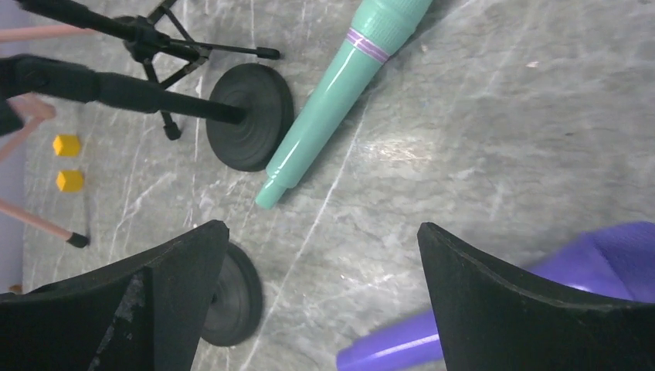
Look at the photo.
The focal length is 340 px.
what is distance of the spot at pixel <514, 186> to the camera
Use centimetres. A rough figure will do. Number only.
23
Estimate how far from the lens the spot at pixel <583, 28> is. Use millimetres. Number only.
209
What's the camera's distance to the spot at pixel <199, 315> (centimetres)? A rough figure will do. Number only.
12
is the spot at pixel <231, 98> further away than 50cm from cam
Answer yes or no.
no
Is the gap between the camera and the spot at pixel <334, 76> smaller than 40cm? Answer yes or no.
yes
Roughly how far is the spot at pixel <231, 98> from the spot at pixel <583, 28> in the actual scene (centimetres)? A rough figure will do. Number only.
29
